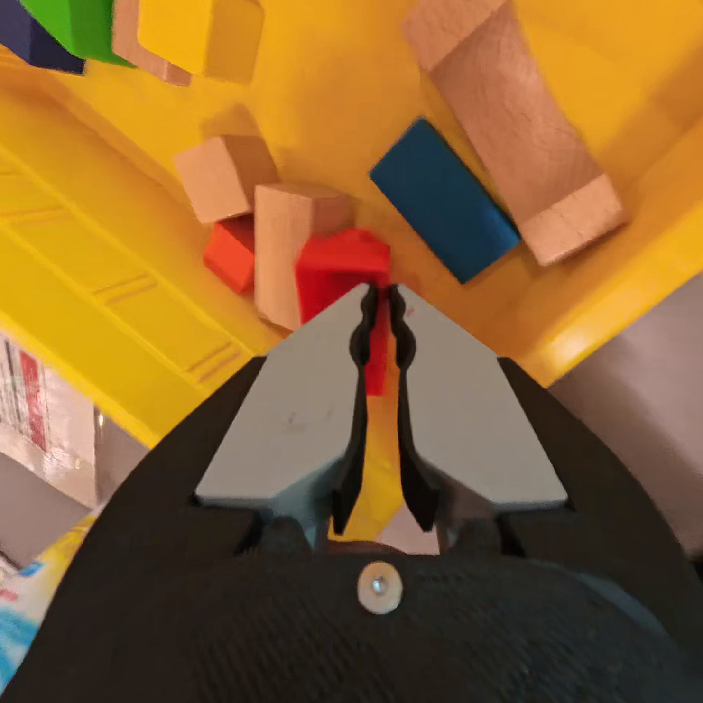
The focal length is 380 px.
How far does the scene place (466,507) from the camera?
0.223 feet

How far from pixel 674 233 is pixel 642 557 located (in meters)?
0.085

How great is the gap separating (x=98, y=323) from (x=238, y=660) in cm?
13.5

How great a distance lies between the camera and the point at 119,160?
8.07 inches

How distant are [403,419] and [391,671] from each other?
0.042m

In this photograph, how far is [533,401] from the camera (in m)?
0.081

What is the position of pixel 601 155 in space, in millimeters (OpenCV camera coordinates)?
(94, -73, 129)

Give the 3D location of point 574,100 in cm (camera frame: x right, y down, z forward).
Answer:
(8.2, -9.2, 12.5)

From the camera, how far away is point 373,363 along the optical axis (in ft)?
0.505

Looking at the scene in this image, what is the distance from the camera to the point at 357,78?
149 millimetres

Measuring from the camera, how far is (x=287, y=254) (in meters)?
0.160

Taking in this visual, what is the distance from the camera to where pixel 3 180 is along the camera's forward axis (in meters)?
0.164

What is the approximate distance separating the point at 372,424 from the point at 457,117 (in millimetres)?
130

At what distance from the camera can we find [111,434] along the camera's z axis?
1.146 ft

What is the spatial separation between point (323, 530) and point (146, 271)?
0.132 m

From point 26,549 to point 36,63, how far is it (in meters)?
0.591

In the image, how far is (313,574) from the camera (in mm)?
54

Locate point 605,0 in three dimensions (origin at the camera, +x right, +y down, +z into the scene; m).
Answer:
(0.084, -0.116, 0.109)
